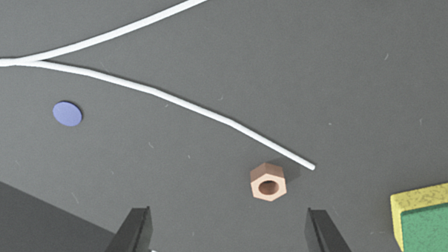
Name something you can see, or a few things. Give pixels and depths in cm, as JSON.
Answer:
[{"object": "coin", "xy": [68, 113], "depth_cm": 23.9}, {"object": "nut", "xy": [269, 187], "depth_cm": 27.0}, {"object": "sponge", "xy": [426, 220], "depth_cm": 25.9}]

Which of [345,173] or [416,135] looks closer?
[416,135]

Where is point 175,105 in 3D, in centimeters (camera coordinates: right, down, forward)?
(-3.5, -1.5, 23.5)

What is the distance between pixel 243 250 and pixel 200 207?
0.070 meters

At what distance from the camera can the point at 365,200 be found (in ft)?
0.930

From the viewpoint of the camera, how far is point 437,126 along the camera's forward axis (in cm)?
24.1

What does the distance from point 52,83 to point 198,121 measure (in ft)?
0.344

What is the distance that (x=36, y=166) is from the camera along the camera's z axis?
0.270 m

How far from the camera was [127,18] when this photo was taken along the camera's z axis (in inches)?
7.95

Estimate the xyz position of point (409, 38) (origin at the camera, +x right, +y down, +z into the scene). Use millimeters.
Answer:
(115, -54, 206)

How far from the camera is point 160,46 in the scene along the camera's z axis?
0.694 feet

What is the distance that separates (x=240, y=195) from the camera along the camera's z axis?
0.283 meters

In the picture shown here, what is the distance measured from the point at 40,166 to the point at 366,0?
269mm

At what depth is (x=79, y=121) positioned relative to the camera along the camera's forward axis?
0.242 metres

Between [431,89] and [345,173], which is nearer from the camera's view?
[431,89]

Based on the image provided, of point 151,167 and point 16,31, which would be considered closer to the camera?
point 16,31

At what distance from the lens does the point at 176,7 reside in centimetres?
19.5

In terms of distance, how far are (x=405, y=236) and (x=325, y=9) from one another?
19.6 centimetres
